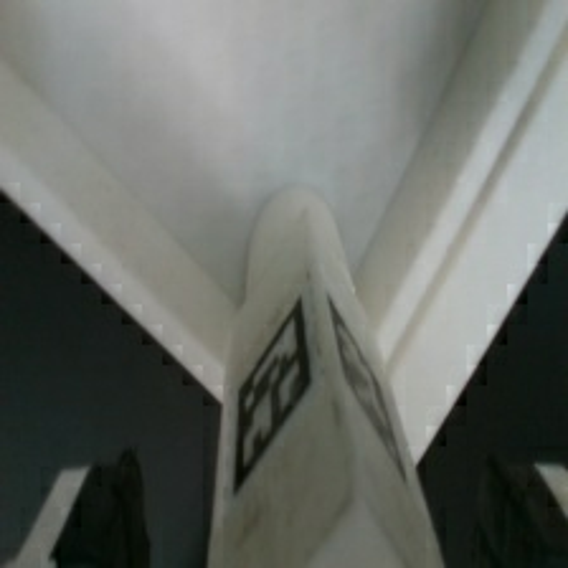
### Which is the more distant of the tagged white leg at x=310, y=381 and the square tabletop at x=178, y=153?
The square tabletop.

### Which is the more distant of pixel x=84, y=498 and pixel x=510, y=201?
Pixel x=510, y=201.

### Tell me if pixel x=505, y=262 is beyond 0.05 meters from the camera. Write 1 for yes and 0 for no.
1

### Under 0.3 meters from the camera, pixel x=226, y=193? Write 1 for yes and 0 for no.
1

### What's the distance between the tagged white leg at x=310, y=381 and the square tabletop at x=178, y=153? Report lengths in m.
0.075 meters.

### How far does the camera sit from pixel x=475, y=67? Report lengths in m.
0.118 meters.

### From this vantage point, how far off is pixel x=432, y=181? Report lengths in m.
0.118 meters.

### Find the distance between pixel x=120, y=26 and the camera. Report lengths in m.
0.118 meters.

